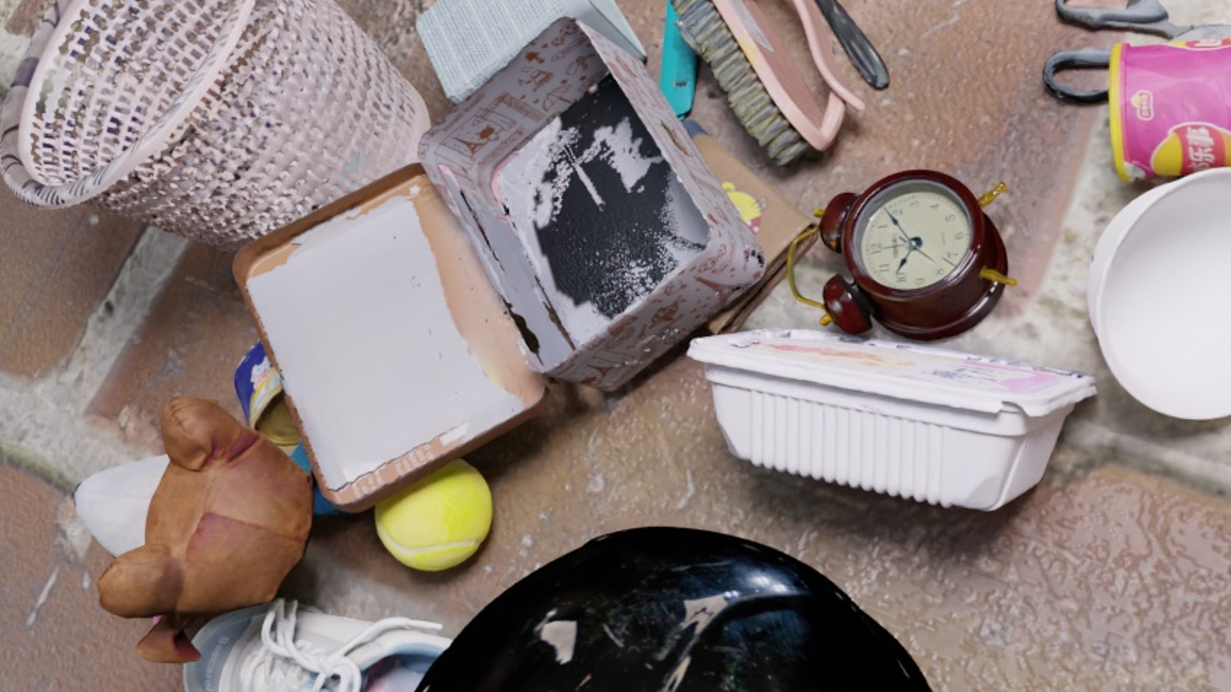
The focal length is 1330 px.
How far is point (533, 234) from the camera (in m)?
0.698
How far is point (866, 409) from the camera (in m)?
0.614
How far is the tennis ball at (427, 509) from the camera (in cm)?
75.4
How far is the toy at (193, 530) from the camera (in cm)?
74.8
